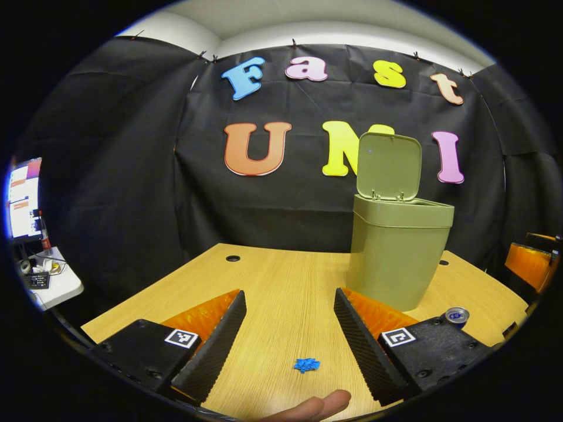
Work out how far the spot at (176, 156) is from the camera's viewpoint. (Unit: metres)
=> 0.774 metres
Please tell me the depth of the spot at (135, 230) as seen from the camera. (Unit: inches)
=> 23.6 inches
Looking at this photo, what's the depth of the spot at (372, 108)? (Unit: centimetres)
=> 67.1 centimetres
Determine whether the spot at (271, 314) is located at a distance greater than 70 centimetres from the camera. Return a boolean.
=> False
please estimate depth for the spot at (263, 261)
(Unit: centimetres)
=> 59.0 centimetres
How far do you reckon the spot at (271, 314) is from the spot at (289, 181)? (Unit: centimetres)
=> 55.6 centimetres
